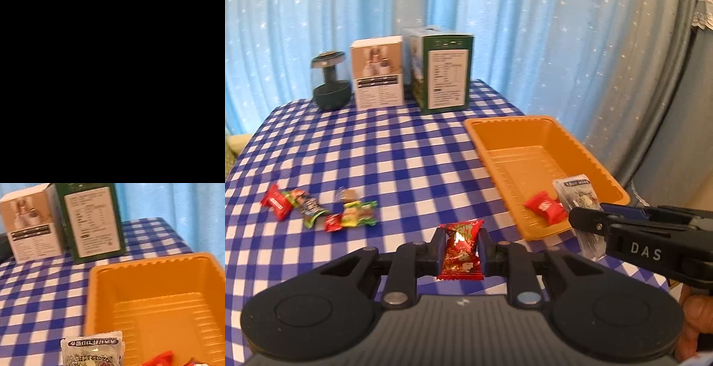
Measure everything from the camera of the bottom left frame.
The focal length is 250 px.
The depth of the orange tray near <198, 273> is 0.437 meters.
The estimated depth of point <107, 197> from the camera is 0.542 meters.
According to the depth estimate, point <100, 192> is 0.535 meters from the camera.
